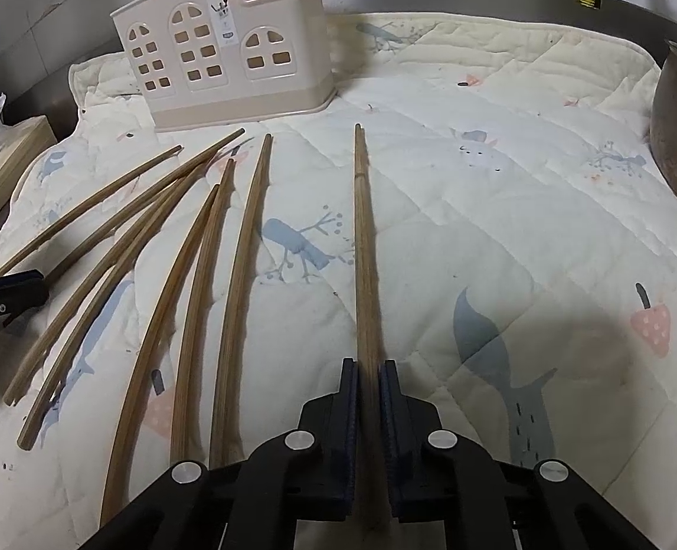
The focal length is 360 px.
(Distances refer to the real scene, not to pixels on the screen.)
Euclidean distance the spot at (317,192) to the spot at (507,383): 142 mm
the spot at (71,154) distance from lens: 338 mm
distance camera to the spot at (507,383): 115 mm
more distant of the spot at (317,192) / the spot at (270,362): the spot at (317,192)
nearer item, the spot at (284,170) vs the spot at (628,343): the spot at (628,343)
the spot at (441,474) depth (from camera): 71 mm
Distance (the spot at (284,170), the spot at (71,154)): 325 mm
